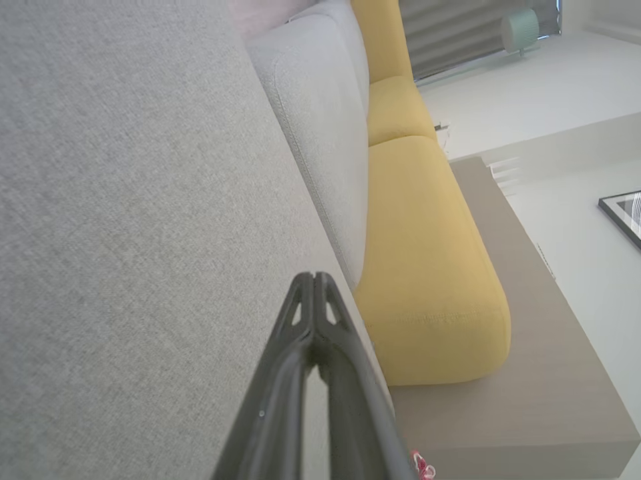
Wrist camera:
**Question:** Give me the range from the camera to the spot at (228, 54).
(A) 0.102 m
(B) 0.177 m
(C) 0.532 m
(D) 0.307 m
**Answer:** (D) 0.307 m

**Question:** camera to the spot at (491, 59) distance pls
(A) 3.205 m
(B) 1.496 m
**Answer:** (A) 3.205 m

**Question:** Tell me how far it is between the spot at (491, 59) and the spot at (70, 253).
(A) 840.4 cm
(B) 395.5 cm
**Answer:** (B) 395.5 cm

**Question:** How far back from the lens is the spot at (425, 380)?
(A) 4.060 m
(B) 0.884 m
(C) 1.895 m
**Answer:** (B) 0.884 m

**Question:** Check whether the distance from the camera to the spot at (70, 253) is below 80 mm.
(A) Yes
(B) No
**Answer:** (B) No

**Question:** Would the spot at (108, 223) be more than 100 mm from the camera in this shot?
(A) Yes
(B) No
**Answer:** (A) Yes

